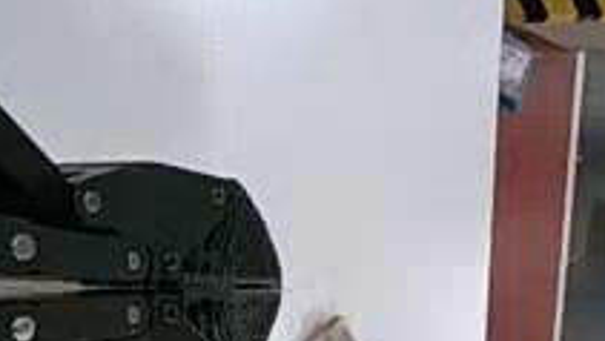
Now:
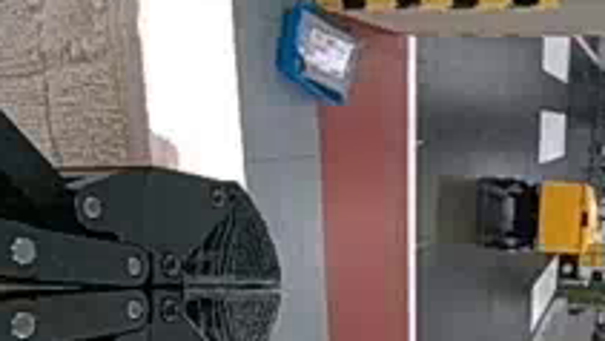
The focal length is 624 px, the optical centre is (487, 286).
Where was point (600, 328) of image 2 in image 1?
out of view
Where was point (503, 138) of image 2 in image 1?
out of view
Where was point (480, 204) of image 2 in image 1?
out of view
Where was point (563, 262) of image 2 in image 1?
out of view
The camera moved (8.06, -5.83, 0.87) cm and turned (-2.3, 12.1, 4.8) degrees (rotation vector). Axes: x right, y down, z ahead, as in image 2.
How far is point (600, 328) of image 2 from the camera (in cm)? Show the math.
In image 1: out of view, so can't triangulate
Depth by eye: about 1045.4 cm
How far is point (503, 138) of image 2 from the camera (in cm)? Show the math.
In image 1: out of view, so can't triangulate
Depth by eye: about 494.5 cm
